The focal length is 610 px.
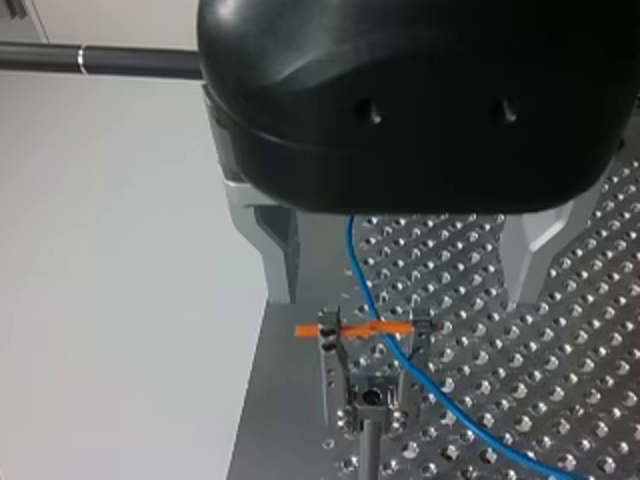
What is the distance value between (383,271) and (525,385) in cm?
11.6

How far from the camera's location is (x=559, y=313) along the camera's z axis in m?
0.37

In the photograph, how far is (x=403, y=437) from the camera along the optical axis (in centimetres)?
31.7

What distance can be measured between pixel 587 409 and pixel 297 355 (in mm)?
165

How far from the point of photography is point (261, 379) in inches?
13.63

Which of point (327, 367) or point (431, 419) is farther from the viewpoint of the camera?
point (431, 419)

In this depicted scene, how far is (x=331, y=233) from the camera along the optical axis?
426mm

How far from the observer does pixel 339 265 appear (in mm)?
404

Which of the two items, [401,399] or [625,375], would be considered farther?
[625,375]

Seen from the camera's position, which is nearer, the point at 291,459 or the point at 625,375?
the point at 291,459

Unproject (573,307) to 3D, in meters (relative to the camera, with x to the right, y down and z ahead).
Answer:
(0.159, 0.042, 0.372)

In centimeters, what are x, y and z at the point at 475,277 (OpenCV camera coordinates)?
(10.2, 2.4, 39.3)

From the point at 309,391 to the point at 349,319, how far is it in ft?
0.18

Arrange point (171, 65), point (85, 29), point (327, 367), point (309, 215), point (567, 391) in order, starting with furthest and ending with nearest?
point (85, 29) → point (171, 65) → point (309, 215) → point (567, 391) → point (327, 367)

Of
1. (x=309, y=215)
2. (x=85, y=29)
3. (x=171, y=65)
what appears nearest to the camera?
(x=309, y=215)

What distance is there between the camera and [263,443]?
320 mm

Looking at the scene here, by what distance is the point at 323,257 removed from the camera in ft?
1.35

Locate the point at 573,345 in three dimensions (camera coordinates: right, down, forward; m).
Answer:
(0.150, 0.062, 0.352)

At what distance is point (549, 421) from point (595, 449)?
26mm

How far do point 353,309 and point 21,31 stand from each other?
1924 millimetres

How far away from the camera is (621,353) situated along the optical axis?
346mm

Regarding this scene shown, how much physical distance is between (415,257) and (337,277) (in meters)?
0.06

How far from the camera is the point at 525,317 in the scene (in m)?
0.37
